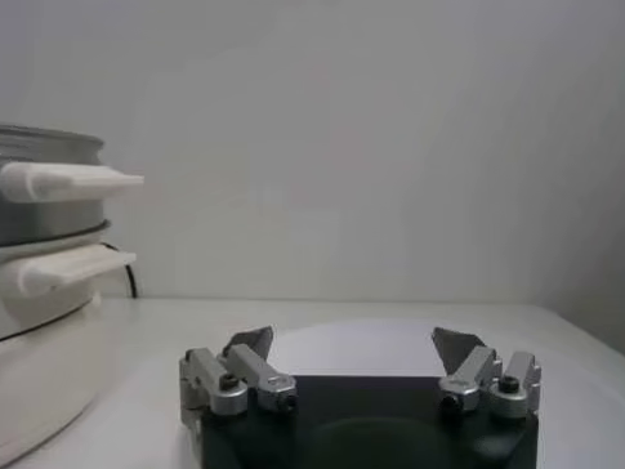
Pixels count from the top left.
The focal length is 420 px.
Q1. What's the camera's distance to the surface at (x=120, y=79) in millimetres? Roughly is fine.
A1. approx. 633 mm

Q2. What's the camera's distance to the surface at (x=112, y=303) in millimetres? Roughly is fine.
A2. approx. 656 mm

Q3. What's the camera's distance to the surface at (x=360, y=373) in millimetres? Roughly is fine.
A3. approx. 418 mm

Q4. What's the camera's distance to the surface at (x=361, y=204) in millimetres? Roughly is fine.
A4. approx. 638 mm

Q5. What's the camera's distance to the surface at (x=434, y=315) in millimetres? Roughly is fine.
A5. approx. 597 mm

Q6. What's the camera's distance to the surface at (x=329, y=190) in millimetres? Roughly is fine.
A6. approx. 637 mm

